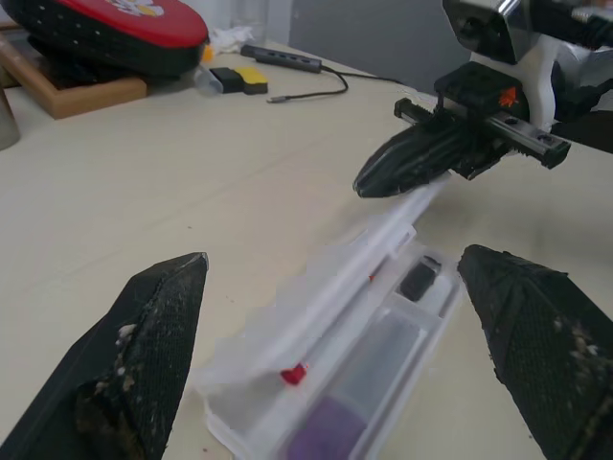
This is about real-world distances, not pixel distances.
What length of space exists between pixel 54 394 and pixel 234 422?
155 millimetres

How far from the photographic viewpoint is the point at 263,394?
20.4 cm

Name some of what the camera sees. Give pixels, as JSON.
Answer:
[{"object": "half-lowered lid", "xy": [360, 264]}]

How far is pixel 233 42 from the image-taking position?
76.0cm

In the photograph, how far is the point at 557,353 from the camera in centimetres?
6.6

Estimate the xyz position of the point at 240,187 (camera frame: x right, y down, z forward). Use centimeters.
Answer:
(-6.7, -4.2, 37.5)

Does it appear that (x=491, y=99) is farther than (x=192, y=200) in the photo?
No

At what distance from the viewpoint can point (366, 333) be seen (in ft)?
0.793

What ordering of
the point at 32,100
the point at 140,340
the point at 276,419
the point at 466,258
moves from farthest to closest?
1. the point at 32,100
2. the point at 276,419
3. the point at 466,258
4. the point at 140,340

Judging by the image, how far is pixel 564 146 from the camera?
0.671ft

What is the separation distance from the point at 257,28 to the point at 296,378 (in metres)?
0.759

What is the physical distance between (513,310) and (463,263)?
2.6cm

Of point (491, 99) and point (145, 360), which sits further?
point (491, 99)

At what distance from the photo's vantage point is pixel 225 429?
189mm

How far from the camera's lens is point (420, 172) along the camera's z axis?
0.752 feet

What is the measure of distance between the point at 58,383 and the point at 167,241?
0.841 ft

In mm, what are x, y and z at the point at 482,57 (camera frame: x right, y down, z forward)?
(111, -111, 243)

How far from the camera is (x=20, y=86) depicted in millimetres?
513
